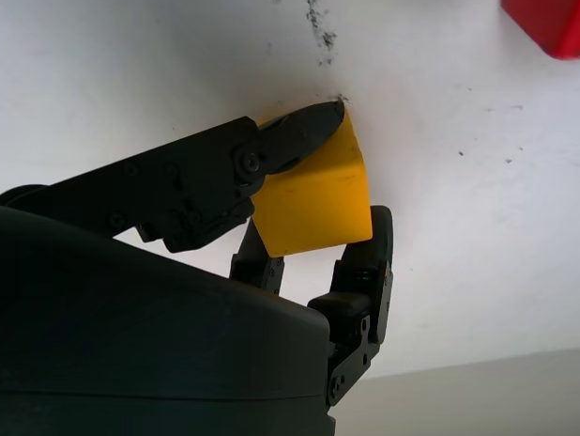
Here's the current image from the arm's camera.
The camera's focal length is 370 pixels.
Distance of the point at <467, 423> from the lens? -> approximately 65.9 centimetres
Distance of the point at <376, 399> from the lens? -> approximately 59.5 centimetres
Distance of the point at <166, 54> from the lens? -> approximately 15.6 centimetres
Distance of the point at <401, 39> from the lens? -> approximately 15.8 centimetres
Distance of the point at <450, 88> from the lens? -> approximately 17.9 centimetres
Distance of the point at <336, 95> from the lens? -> approximately 17.8 centimetres
